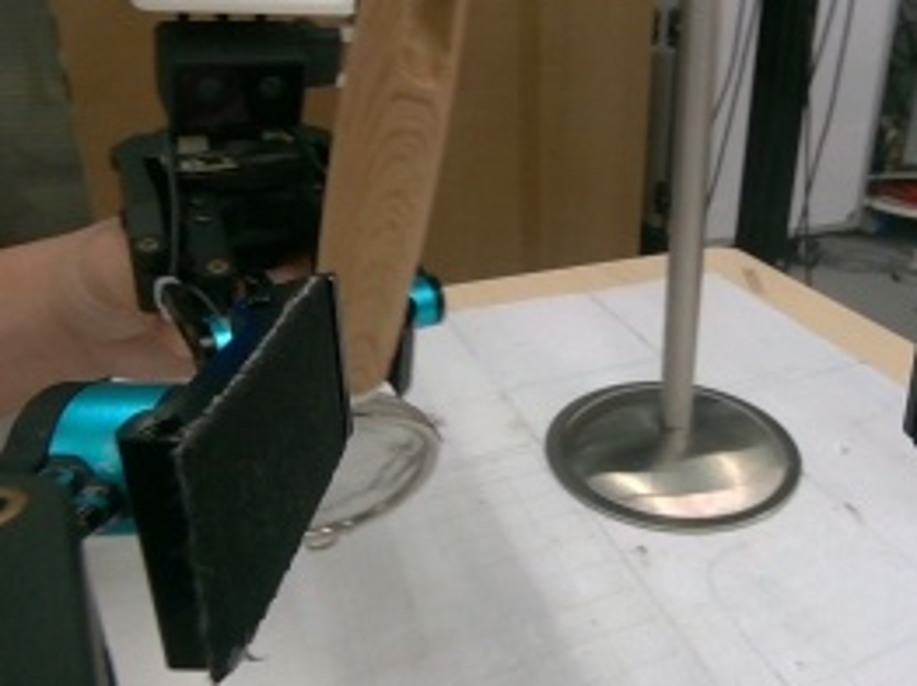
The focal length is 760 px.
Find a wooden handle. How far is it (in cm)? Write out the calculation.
Location: (411, 5)
Endpoints: (338, 130), (444, 151)
Span in pixels = sqrt((444 - 338)^2 + (151 - 130)^2) = 108 px
Real span: about 2.0 cm
Distance from the camera = focal length * real span / span in pixels = 760 * 2.0 / 108 = 14.1 cm
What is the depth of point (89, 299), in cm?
27.5
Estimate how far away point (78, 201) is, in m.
2.446
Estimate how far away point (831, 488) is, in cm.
42.0
